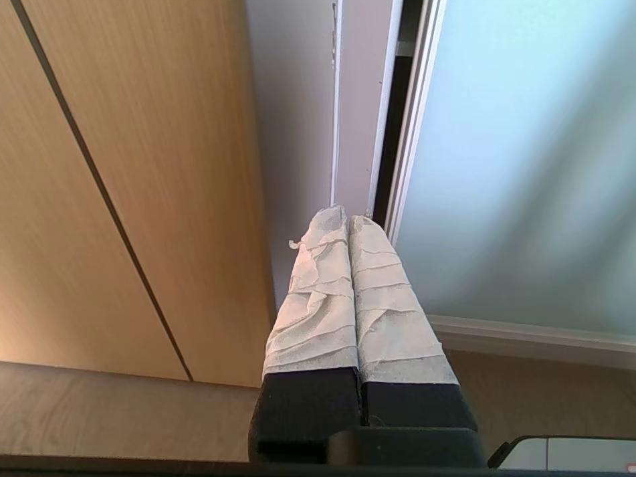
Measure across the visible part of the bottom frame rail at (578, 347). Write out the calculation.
Actual span ≈ 6.0 cm
Edge pixels: (577, 364), (580, 332)
Span in pixels = √((580 - 577)² + (364 - 332)²) = 32 px
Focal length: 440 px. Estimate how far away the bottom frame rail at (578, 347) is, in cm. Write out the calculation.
Distance from the camera = focal length × actual span / span in pixels = 440 × 6.0 / 32 = 82.5 cm
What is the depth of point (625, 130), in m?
0.488
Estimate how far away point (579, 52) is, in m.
0.431
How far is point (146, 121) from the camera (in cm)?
37.4
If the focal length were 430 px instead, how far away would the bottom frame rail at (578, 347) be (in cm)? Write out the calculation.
Distance from the camera = focal length × actual span / span in pixels = 430 × 6.0 / 32 = 80.6 cm
